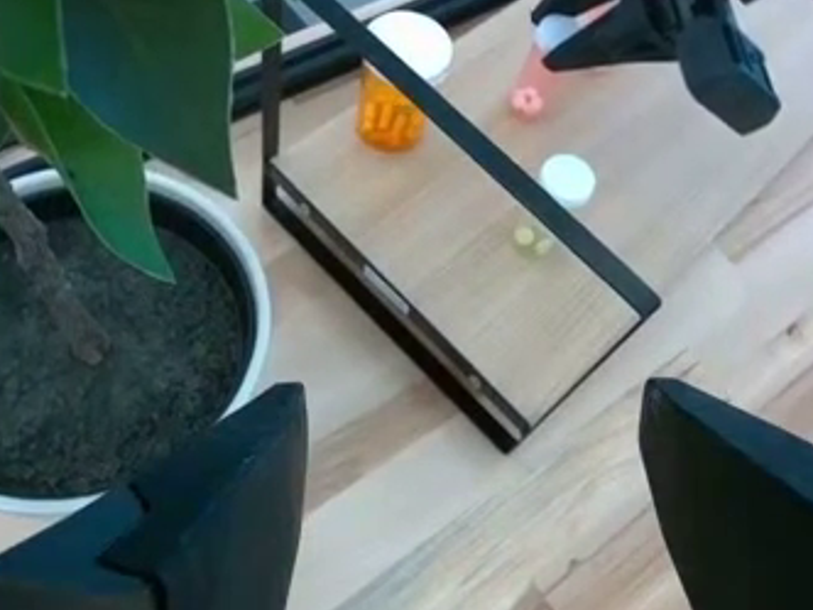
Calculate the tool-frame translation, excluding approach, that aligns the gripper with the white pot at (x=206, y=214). left 8.7cm / down 2.6cm
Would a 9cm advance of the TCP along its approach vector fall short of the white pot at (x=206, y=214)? yes
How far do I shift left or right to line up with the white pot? left 8.7cm
